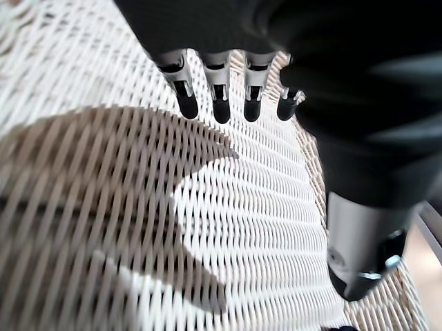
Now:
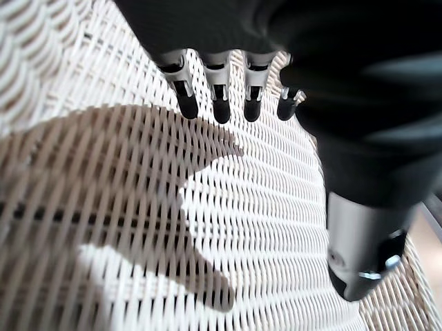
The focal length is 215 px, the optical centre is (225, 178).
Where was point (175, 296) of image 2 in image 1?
[161, 293]
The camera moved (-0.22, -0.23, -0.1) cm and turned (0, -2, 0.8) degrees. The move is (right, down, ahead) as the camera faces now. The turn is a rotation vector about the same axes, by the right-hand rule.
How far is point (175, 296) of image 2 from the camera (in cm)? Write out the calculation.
Same point in image 1: (161, 293)
Lens distortion: small
Corrected for the turn = (161, 293) rotated by (0, 2, -0.8) degrees = (171, 293)
Disparity in x = 171 - 175 = -4 px, too small to triangulate
Estimated depth ~ 11.2 cm
